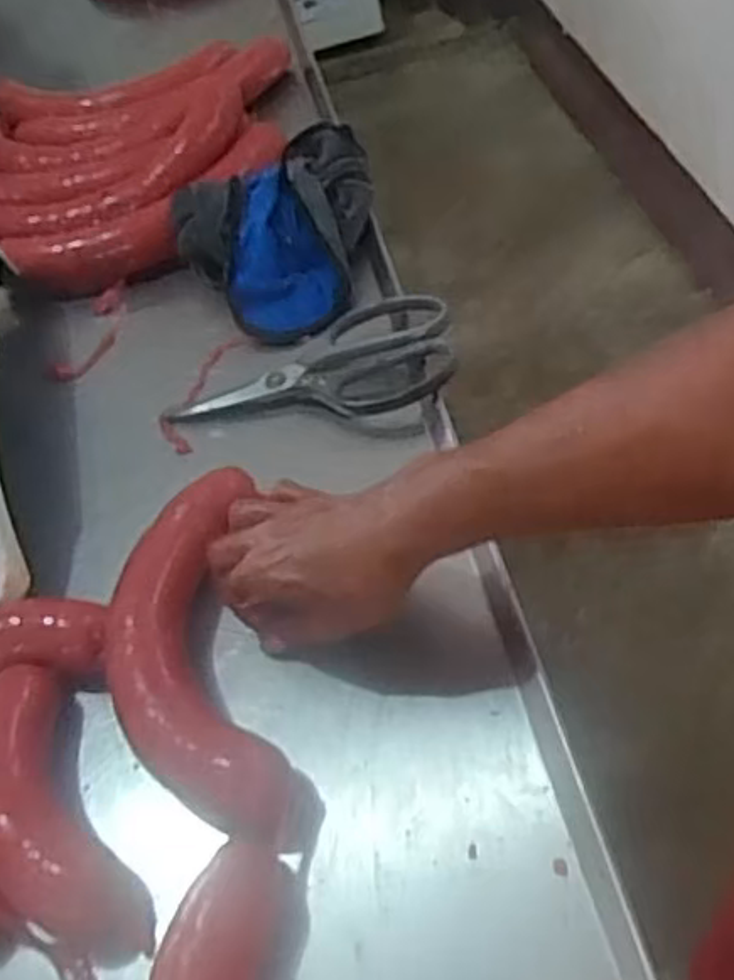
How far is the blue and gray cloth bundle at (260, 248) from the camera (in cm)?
73.0
